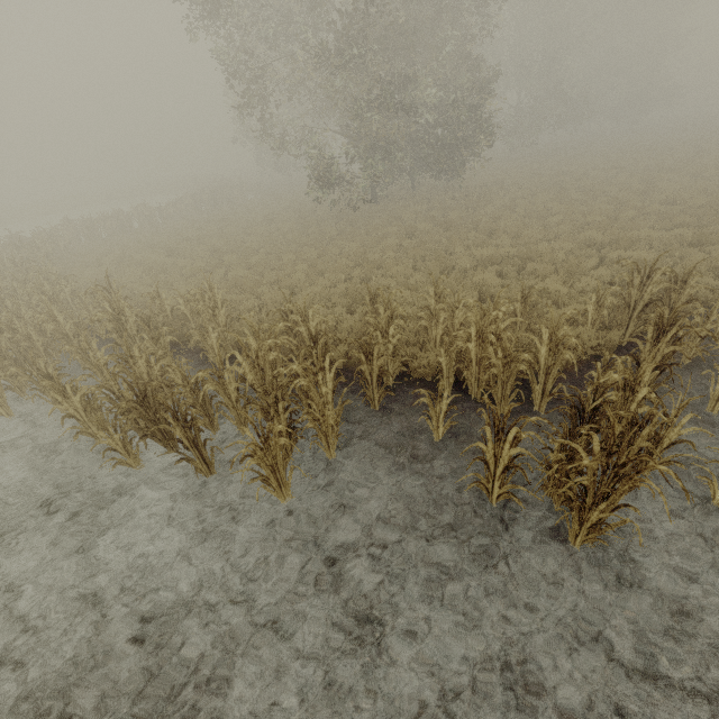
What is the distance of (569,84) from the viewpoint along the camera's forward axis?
33562mm

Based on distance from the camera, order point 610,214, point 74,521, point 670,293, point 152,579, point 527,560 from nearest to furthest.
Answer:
point 527,560 → point 152,579 → point 74,521 → point 670,293 → point 610,214

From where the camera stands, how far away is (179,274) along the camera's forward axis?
609 inches

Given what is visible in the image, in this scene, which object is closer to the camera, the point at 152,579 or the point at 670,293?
the point at 152,579

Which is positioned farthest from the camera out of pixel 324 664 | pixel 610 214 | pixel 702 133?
pixel 702 133

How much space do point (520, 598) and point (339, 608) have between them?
6.80ft

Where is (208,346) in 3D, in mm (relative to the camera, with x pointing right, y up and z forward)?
(-3602, 308, 8570)

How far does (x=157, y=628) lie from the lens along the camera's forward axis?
4293mm

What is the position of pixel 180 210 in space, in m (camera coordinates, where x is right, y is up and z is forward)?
(-14.55, 12.09, 29.19)

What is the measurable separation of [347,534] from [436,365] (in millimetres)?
3743

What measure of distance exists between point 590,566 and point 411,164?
2222cm

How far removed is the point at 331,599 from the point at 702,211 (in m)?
17.7

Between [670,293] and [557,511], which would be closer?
[557,511]

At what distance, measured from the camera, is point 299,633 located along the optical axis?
13.4 feet

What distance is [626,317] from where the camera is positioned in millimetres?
7441

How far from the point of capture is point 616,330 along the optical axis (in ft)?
23.4

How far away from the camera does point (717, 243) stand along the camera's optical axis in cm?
1077

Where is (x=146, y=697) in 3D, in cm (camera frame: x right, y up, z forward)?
(-223, -354, 377)

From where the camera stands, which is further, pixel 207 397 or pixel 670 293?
pixel 670 293

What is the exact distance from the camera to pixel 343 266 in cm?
1262

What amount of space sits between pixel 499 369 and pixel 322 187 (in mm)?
15343

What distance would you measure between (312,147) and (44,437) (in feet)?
52.7
